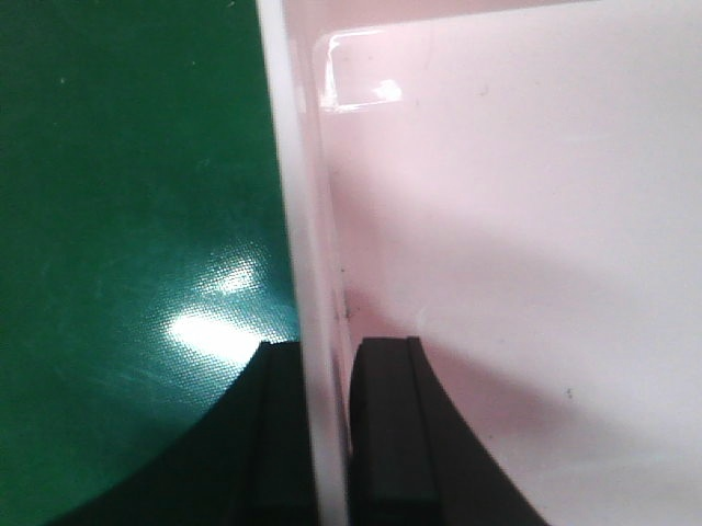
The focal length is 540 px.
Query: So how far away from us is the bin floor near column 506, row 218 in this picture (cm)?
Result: 18.1 centimetres.
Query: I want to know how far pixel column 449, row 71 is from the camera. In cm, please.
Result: 18.6 centimetres.
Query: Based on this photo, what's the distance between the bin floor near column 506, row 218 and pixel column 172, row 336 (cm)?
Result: 12.0 centimetres.
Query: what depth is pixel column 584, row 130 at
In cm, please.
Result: 18.2 centimetres.
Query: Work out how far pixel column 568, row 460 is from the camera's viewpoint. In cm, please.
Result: 17.3 centimetres.
